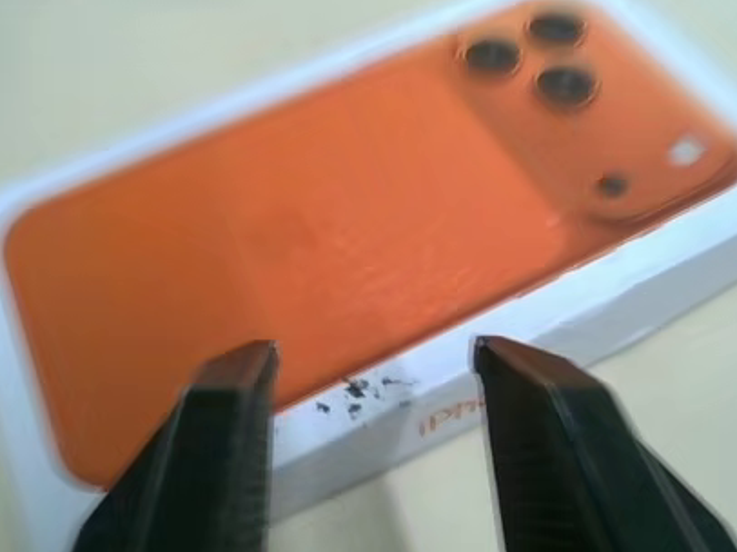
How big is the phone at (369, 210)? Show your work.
True size: about 14.5 cm
Opposite edges: (33, 363), (669, 75)
Size in the image = sqrt((669 - 33)^2 + (363 - 75)^2) = 698 px
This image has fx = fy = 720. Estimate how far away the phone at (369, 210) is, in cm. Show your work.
Depth = focal length * true size / size in the image = 720 * 14.5 / 698 = 15.0 cm
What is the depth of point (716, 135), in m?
0.147
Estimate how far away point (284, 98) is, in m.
0.164
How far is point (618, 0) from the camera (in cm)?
17.1
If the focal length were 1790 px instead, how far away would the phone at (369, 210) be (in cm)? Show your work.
Depth = focal length * true size / size in the image = 1790 * 14.5 / 698 = 37.2 cm
